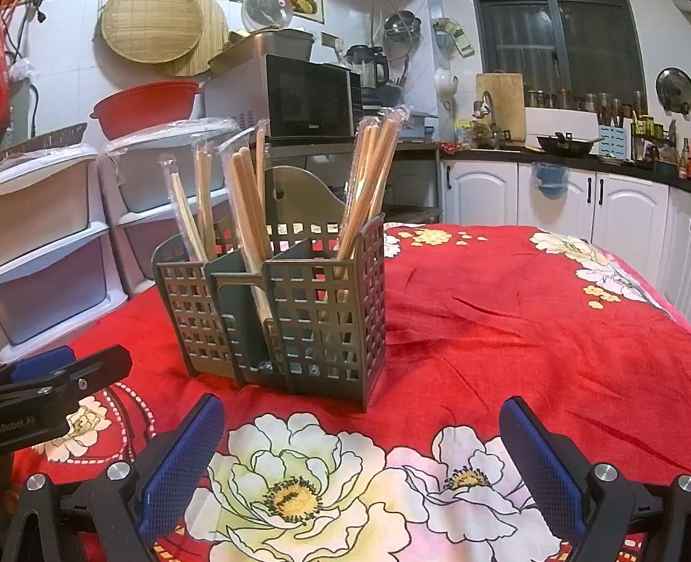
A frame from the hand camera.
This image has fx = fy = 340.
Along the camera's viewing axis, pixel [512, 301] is 333 millimetres out.
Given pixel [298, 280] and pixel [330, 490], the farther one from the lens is pixel [298, 280].
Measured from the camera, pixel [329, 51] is 1464 millimetres away.
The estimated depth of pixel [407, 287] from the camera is 395 millimetres.
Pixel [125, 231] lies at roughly 646 millimetres from the camera.
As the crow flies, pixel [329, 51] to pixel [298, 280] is 1721 millimetres.
